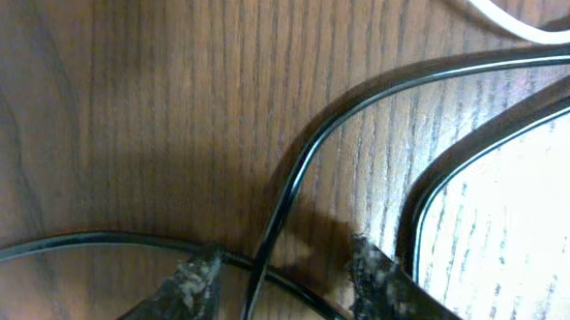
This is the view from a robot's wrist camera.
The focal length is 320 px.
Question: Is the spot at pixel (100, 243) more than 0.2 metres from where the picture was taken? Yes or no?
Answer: no

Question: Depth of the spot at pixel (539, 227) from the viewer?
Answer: approximately 0.095 metres

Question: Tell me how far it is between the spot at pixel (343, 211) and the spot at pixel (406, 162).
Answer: approximately 0.024 metres

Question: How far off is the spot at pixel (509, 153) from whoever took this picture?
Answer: approximately 0.091 metres

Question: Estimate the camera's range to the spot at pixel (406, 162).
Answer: approximately 0.094 metres

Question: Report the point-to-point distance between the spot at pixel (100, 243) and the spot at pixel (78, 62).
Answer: approximately 0.059 metres

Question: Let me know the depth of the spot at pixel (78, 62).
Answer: approximately 0.096 metres

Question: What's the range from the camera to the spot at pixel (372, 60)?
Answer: approximately 0.090 metres

